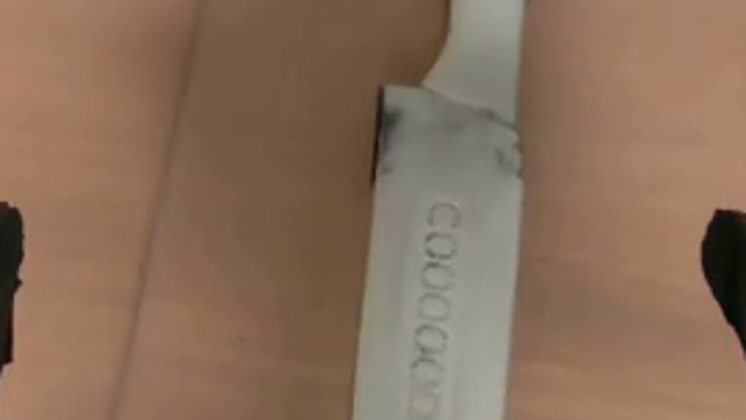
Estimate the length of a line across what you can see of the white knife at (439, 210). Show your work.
True span ≈ 4.4 cm
Opposite edges: (374, 205), (520, 217)
Span in the image = √((520 − 374)² + (217 − 205)²) = 146 px
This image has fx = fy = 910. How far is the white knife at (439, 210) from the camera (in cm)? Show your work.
Distance from the camera = focal length × true span ÷ span in the image = 910 × 4.4 ÷ 146 = 27.4 cm
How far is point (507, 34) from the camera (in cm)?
28.5
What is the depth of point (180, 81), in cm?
30.1
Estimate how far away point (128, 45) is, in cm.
30.5
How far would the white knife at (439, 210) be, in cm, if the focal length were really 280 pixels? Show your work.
Distance from the camera = focal length × true span ÷ span in the image = 280 × 4.4 ÷ 146 = 8.4 cm
